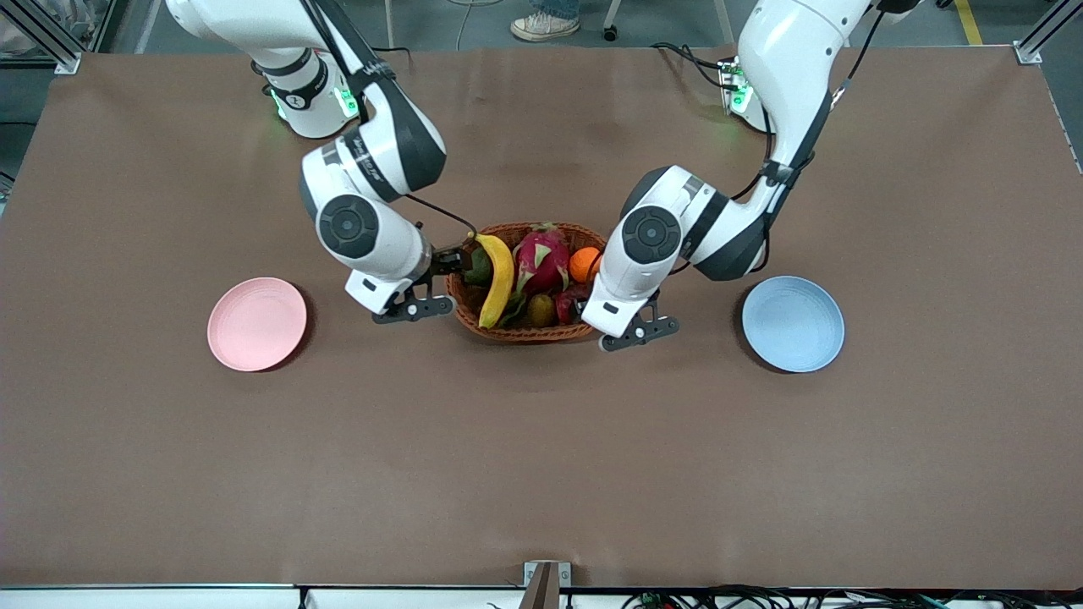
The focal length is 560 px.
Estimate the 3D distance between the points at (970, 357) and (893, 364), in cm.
15.0
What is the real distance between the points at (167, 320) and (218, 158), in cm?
39.4
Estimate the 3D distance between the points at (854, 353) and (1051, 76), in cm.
92.2
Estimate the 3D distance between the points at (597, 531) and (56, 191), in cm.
138.4
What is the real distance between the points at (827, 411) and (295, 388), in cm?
101.8
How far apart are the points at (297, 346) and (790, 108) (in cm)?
95.8
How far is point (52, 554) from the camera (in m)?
0.983
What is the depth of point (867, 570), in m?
0.954
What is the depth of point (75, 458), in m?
1.042
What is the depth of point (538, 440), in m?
1.045
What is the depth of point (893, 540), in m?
0.969
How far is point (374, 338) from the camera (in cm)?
112.5
